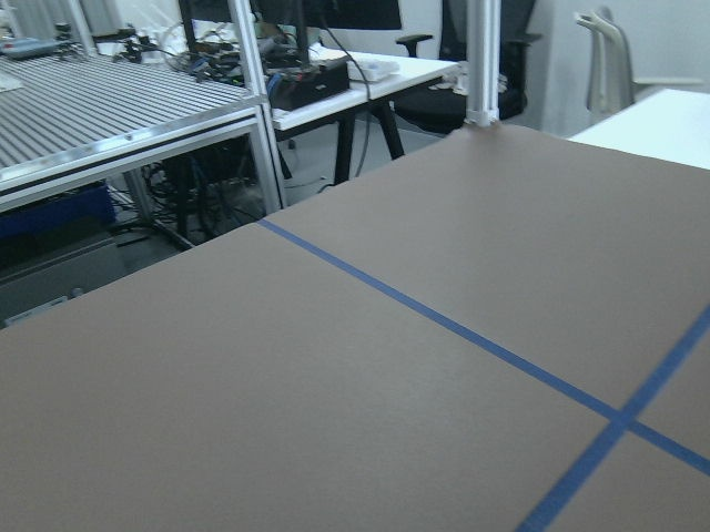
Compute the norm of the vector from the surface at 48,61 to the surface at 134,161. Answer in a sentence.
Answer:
As the crow flies, the surface at 48,61 to the surface at 134,161 is 125.8 centimetres.
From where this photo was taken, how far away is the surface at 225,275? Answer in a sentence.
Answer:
The depth of the surface at 225,275 is 47.6 centimetres.
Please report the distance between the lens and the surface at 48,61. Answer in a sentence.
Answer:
Relative to the camera, the surface at 48,61 sits at a depth of 191.4 centimetres.
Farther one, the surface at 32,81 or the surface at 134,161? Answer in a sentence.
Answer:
When the surface at 32,81 and the surface at 134,161 are compared by camera distance, the farther is the surface at 32,81.
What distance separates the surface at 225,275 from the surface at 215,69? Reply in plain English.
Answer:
Straight-line distance, the surface at 225,275 to the surface at 215,69: 115.0 centimetres.
